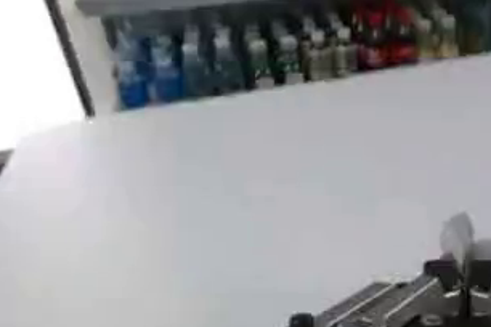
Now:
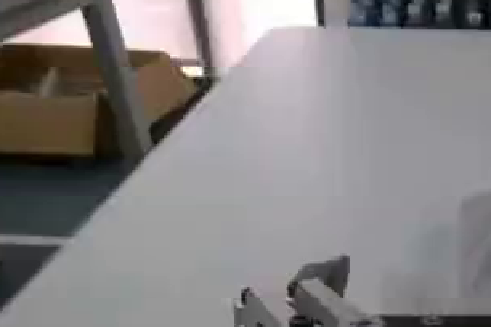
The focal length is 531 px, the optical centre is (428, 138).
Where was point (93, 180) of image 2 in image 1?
out of view
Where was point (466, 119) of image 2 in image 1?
[299, 201]
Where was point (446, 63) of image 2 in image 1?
[259, 136]
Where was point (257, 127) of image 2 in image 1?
[59, 277]
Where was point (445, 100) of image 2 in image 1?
[271, 183]
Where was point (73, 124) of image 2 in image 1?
out of view
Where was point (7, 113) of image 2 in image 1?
out of view
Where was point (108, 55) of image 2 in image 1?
out of view
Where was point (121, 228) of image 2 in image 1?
out of view
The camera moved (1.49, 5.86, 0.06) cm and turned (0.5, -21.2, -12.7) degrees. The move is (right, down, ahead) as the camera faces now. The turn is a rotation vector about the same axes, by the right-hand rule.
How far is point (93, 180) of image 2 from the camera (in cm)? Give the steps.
Match in image 1: out of view, so can't triangulate
Depth ≈ 163.3 cm
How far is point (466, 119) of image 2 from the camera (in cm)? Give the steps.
Match in image 1: (299, 201)
Lens distortion: small
Without the rotation = (299, 201) rotated by (-0.5, 21.2, 12.7) degrees = (486, 197)
Shift in y = 197 - 119 = 78 px
Pixels from centre = 197 - 138 = 59 px
Depth = (focal length * move down - pixels from centre * move ahead) / shift = (531 * 5.86 - 59 * 0.06) / 78 = (3111.66 - 3.54) / 78 = 3108.12 / 78 = 39.8 cm
